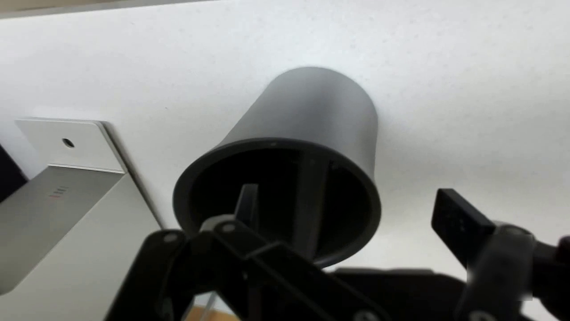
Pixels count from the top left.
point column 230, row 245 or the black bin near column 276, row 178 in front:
point column 230, row 245
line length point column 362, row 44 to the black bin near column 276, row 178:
18.5 centimeters
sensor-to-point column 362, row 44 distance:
33.1 centimeters
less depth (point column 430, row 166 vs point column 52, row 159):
point column 430, row 166
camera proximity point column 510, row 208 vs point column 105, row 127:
point column 510, row 208
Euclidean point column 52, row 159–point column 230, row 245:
62.5 centimeters
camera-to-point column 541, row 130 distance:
33.9 centimeters
